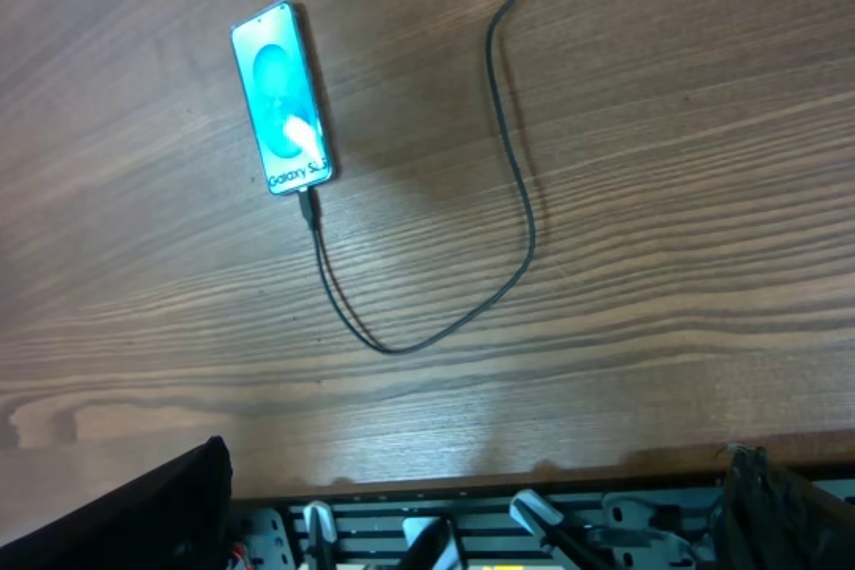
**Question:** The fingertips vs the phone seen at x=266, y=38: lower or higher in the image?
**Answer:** The fingertips are lower in the image.

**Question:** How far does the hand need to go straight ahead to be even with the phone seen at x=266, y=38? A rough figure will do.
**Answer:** 39 cm more.

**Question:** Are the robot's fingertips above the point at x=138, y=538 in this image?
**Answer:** Yes.

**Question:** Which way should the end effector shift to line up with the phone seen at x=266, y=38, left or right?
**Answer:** That's left.

